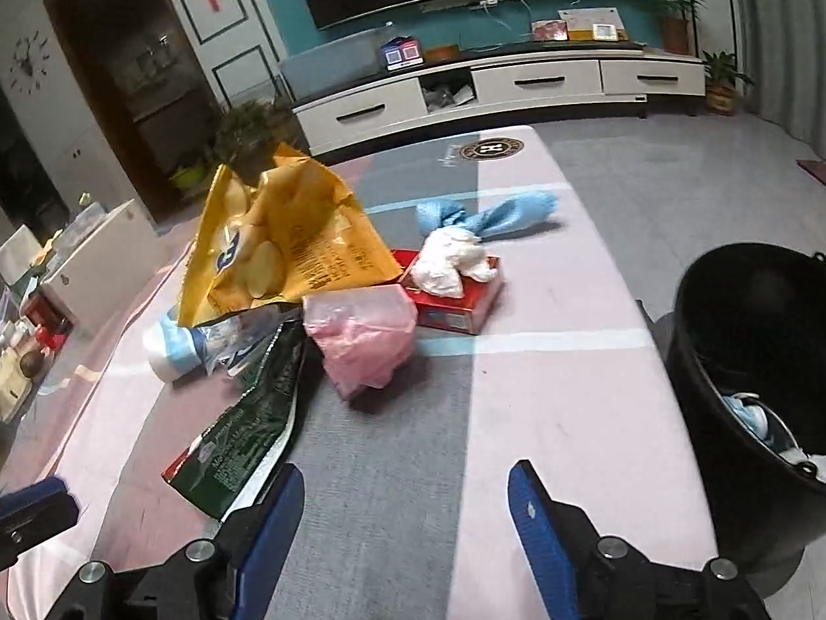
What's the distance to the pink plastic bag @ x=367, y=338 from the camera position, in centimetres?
20.3 centimetres
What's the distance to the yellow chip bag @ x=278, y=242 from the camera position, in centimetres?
23.5 centimetres
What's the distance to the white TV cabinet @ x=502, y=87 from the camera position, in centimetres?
147.3 centimetres
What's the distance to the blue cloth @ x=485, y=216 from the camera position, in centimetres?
30.7 centimetres
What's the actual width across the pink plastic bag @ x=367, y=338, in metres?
0.054 metres
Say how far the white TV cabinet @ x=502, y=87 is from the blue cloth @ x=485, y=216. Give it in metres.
1.660 metres
